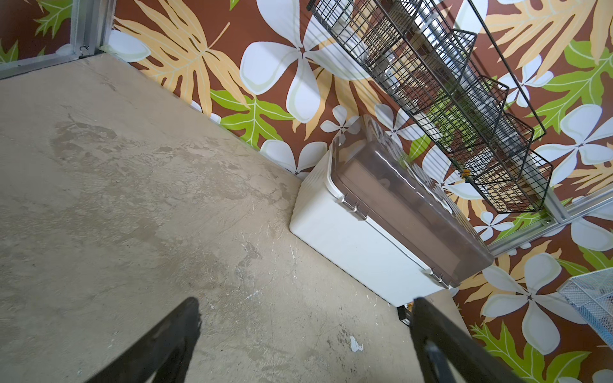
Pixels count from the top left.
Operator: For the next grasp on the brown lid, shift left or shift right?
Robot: right
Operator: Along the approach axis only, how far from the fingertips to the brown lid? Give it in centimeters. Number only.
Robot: 23.4
